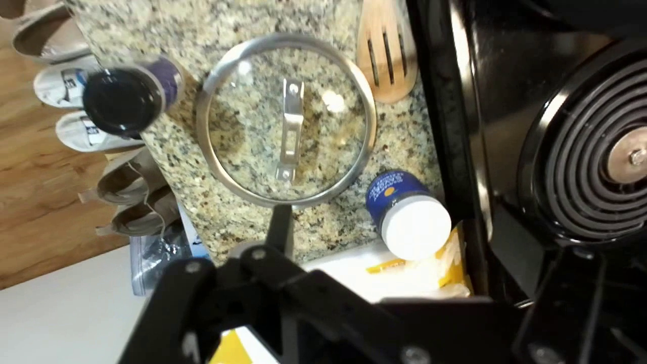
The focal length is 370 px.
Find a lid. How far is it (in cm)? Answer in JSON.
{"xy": [416, 223], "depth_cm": 33.2}
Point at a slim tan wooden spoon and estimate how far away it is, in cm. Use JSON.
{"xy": [387, 61], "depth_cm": 34.7}
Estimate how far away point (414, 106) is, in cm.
37.7
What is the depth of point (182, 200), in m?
0.38
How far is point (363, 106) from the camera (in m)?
0.37
